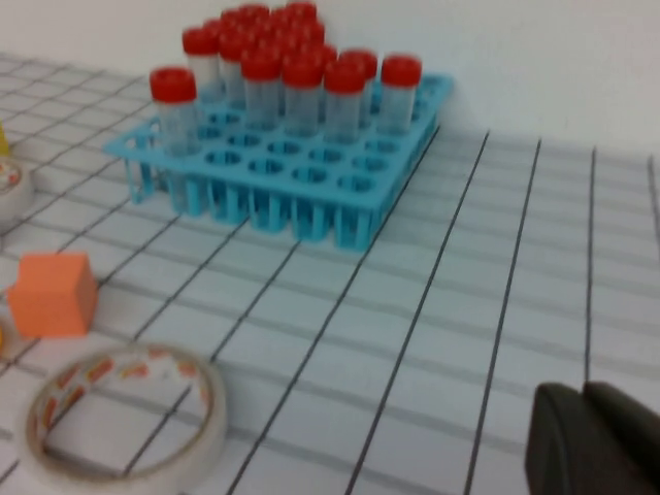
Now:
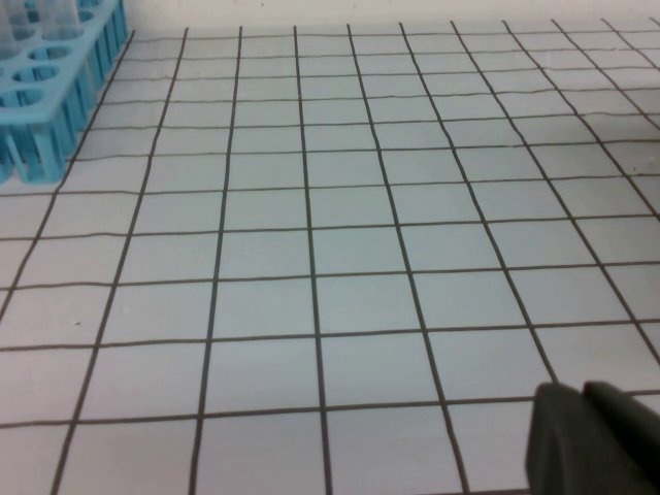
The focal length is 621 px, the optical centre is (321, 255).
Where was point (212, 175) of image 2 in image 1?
[495, 280]
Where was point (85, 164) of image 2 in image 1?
[385, 243]
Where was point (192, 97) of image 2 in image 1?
[484, 201]
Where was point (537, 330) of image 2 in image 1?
out of view
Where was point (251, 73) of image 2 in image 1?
[543, 189]
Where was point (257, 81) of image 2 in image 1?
[548, 198]
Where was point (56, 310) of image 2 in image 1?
[350, 368]
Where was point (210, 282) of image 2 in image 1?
[483, 383]
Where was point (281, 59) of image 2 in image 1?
[575, 181]
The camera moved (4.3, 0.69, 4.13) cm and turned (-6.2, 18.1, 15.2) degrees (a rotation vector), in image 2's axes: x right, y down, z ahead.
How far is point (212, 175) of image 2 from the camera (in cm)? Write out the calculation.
Match in image 1: (495, 280)
Lens distortion: small
With the camera's turn undone = (495, 280) rotated by (6.2, -18.1, -15.2) degrees = (288, 194)
Parallax in x = 288 - 212 = 76 px
Pixels from centre = 288 - 321 = -33 px
Depth = (focal length * move right - pixels from centre * move ahead) / parallax = (621 * 4.3 - (-33) * 4.13) / 76 = (2670.3 - (-136.29)) / 76 = 2806.59 / 76 = 36.9 cm
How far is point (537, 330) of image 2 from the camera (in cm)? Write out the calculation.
Match in image 1: out of view, so can't triangulate
Depth by eye ≈ 29.0 cm
